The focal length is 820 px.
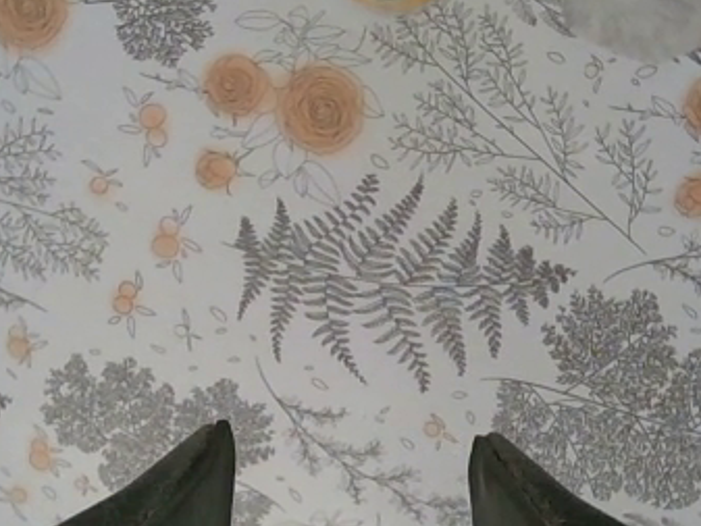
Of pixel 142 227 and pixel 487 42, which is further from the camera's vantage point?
pixel 142 227

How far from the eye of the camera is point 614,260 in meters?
0.374

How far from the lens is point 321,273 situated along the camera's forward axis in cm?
39.1

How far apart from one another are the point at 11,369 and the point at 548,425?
270mm

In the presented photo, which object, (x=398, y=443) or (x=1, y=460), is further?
(x=1, y=460)

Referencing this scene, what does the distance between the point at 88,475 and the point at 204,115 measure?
192 millimetres

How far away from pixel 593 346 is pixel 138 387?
0.223 metres

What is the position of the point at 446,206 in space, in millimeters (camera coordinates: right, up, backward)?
(44, 25, -381)

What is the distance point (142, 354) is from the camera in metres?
0.406

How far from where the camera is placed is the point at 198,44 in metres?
0.387

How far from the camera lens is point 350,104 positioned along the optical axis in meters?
0.382

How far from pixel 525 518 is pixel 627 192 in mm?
299

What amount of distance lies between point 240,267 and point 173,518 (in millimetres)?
301

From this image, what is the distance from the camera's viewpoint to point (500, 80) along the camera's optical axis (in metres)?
0.373

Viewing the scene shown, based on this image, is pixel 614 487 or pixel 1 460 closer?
pixel 614 487

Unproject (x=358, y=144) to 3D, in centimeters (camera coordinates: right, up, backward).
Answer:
(0.4, 5.4, -38.3)

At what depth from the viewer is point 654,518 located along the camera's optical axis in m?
0.384

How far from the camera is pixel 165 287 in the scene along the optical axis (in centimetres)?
40.1

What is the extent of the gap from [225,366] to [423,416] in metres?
0.100

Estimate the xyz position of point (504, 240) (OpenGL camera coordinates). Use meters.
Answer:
(0.071, 0.010, -0.379)

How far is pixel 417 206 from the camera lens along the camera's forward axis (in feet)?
1.255
